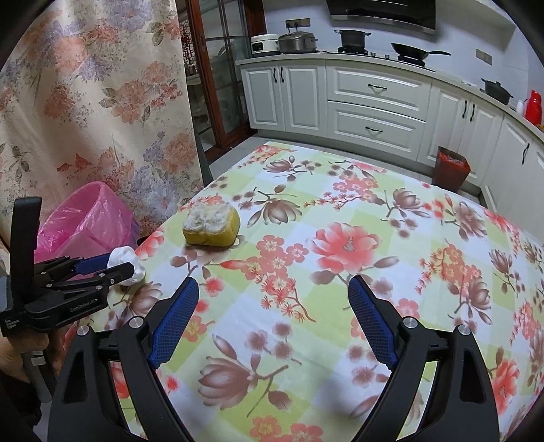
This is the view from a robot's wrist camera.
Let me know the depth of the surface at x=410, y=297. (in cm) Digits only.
17.1
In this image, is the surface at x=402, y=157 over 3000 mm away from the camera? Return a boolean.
False
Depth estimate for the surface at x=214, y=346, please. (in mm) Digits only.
167
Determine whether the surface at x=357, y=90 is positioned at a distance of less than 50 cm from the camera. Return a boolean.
False
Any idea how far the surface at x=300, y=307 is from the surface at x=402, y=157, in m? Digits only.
1.559
